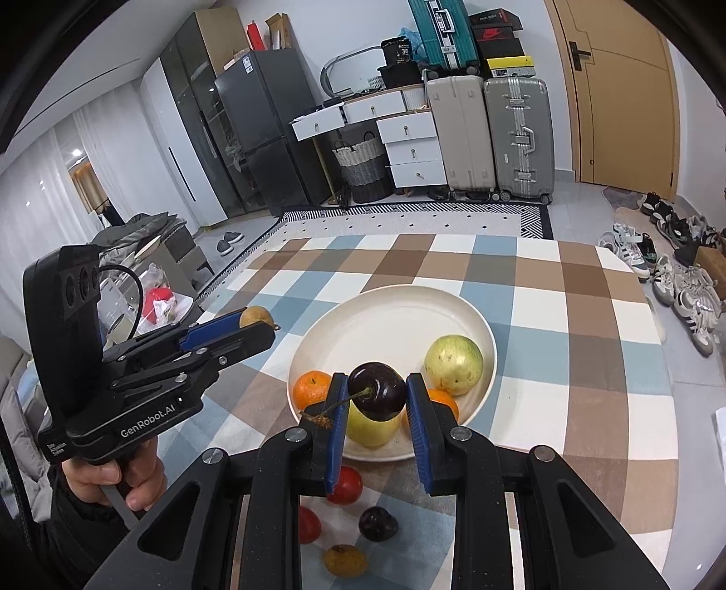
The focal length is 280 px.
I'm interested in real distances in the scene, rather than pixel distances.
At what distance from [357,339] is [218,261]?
228.3cm

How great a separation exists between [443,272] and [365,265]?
13.4 centimetres

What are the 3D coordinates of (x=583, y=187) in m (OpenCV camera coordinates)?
(1.580, -0.967, 1.527)

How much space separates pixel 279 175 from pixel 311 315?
2.158 metres

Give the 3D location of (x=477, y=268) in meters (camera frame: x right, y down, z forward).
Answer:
(0.145, -0.066, 0.380)

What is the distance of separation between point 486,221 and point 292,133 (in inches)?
62.40

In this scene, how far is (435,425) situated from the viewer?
0.086m

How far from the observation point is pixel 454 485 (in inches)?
2.56

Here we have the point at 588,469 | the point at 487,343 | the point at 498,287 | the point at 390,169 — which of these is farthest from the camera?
the point at 390,169

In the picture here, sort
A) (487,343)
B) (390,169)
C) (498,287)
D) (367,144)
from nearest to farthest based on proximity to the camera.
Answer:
(487,343)
(498,287)
(367,144)
(390,169)

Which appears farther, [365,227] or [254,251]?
[254,251]

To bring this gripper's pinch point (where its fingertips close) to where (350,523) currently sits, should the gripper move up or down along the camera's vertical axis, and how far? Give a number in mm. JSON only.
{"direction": "down", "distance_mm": 138}

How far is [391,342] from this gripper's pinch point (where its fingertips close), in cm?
18.7

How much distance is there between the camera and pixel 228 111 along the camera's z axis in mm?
1665

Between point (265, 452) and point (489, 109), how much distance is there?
1.755 meters

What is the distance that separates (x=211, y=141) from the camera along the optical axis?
2.095 m

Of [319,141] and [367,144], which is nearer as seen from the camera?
[367,144]

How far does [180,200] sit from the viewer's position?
2.817 meters

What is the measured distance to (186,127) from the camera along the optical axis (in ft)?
6.604

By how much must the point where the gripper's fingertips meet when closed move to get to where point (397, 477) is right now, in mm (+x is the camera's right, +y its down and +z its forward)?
(17, 102, 78)

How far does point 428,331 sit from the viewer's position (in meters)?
0.310

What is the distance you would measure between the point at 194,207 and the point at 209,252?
3.951ft

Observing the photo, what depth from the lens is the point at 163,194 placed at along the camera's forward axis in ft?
8.418

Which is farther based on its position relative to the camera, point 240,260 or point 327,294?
point 240,260

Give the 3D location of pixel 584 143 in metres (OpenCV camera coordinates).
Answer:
(1.555, -1.278, 1.339)

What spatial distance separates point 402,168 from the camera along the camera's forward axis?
5.658 ft

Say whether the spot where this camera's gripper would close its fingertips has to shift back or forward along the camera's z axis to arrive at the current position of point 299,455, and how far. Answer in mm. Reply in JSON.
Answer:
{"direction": "back", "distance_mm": 57}
